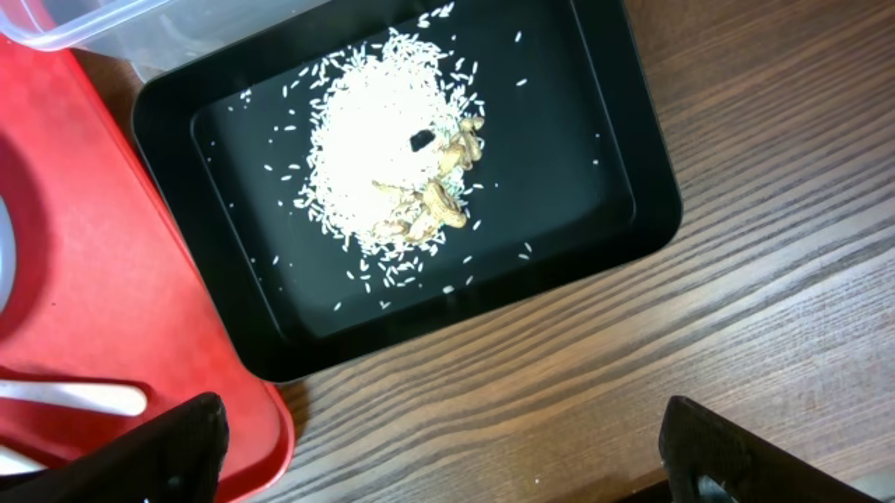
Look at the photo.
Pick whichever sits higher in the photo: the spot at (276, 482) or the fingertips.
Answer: The fingertips.
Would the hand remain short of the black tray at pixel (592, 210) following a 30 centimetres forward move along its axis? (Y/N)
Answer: N.
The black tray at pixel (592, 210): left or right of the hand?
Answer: Right.
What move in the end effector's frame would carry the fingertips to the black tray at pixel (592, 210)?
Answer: 9.2 centimetres right / 2.4 centimetres down / 19.9 centimetres forward.
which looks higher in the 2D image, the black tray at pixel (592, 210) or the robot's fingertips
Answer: The black tray at pixel (592, 210).
